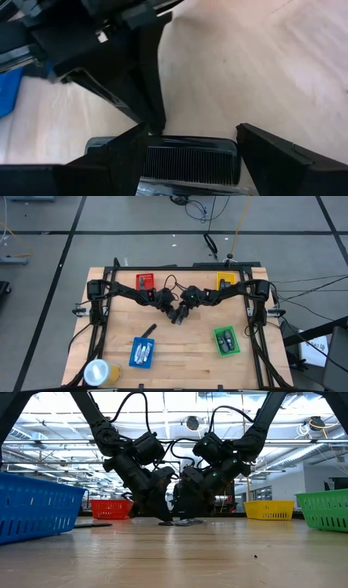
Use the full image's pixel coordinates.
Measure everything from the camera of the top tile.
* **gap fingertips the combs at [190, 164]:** 0.8 in
